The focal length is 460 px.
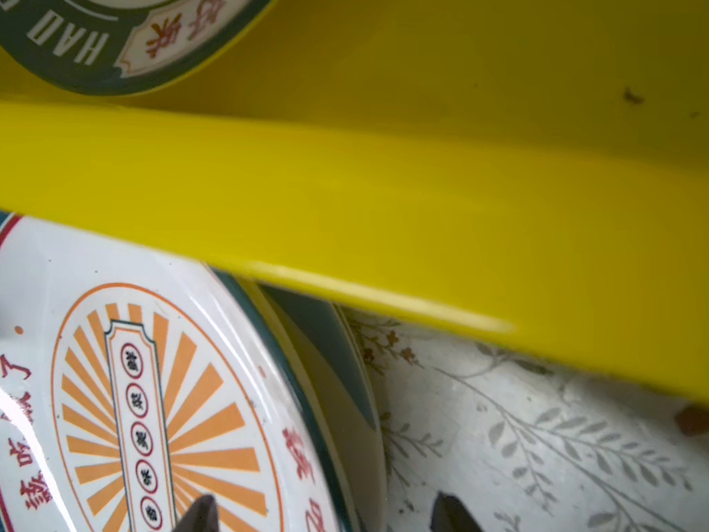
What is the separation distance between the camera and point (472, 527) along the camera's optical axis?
83 millimetres

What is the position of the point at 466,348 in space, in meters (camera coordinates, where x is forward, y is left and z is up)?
(0.134, -0.032, -0.022)

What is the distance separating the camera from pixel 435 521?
9.5cm

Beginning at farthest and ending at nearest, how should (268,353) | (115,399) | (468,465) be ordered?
(115,399) → (468,465) → (268,353)

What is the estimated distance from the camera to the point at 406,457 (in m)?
0.15

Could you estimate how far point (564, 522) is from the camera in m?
0.13

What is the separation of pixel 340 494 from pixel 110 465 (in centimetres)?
11.9

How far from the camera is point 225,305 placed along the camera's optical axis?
11.9 cm

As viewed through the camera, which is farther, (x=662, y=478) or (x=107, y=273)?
(x=107, y=273)

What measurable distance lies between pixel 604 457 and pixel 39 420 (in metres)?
0.21

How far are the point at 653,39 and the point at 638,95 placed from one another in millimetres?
10

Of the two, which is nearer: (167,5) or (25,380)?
(167,5)

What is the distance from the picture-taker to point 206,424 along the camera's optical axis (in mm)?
147

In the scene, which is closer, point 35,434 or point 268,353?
point 268,353

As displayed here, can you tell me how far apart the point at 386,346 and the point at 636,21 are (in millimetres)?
98

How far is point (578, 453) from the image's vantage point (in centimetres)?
12.6

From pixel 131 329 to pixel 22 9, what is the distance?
11.0 centimetres

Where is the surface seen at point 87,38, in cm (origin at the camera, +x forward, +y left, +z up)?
(14.3, 8.6, 6.9)

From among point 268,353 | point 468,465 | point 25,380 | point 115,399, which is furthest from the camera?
point 25,380

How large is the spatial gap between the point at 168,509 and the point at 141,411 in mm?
35

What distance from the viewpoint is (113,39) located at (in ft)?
0.46

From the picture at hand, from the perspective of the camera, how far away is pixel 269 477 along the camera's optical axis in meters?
0.14

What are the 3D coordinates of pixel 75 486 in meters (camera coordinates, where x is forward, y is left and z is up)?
(0.191, 0.120, -0.088)
